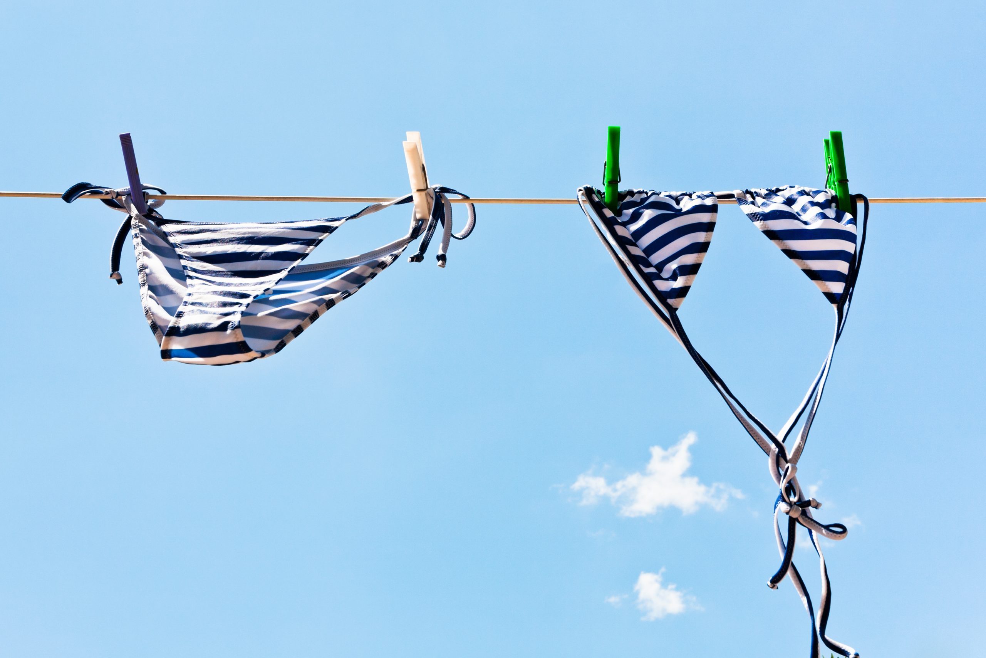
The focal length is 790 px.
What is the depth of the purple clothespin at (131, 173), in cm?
339.8
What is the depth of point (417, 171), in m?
3.40
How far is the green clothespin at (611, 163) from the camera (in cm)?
343.9
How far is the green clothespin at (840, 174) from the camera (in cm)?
354.1
